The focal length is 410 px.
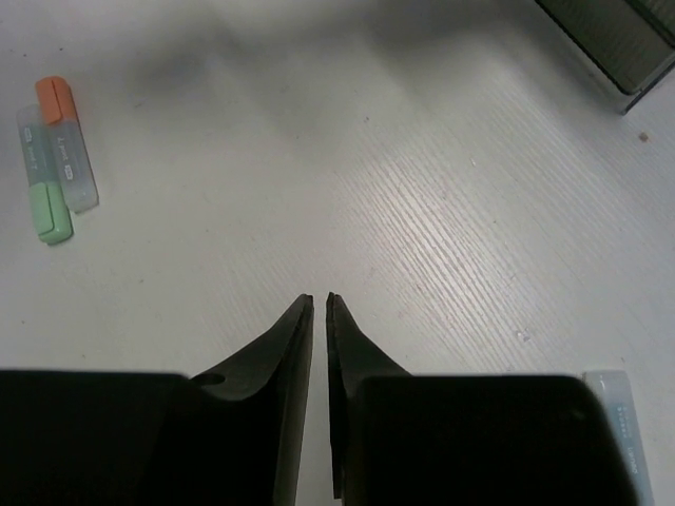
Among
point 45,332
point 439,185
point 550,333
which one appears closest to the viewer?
point 550,333

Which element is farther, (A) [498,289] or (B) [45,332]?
(B) [45,332]

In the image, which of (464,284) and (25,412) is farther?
(464,284)

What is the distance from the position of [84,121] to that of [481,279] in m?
0.337

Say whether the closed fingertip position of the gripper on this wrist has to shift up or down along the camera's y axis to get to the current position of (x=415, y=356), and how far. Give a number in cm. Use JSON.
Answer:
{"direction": "down", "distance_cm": 4.7}

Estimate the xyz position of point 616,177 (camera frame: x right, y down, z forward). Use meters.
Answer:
(0.185, -0.054, 0.272)

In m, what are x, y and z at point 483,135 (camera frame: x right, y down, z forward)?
(0.103, -0.087, 0.289)

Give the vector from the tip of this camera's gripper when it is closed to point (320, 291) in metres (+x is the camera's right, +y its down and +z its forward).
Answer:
(-0.006, 0.006, 0.137)

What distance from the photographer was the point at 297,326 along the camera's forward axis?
0.116 metres

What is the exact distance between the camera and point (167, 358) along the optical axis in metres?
0.294

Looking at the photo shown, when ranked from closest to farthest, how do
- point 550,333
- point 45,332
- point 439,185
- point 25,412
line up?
point 25,412, point 550,333, point 439,185, point 45,332

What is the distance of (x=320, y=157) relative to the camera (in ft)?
0.996

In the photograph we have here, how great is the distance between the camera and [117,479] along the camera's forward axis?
3.0 cm

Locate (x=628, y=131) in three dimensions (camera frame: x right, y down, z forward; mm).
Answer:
(196, -87, 276)

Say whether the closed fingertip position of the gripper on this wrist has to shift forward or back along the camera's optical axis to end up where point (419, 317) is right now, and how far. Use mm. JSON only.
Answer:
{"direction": "forward", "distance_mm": 125}

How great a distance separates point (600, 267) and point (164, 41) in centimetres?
37.4

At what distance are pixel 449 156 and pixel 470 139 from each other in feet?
0.063

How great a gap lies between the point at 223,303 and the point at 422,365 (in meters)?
0.145

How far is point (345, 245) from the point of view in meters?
0.290

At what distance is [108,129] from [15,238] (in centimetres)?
11.5

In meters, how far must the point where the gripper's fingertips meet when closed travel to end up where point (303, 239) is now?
0.150

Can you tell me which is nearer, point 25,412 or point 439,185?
point 25,412

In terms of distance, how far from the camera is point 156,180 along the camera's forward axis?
12.58 inches

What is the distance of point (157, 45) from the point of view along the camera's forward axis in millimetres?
341

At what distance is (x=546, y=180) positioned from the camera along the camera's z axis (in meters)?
0.278

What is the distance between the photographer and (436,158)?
0.291m

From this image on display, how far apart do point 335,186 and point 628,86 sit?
0.671 ft
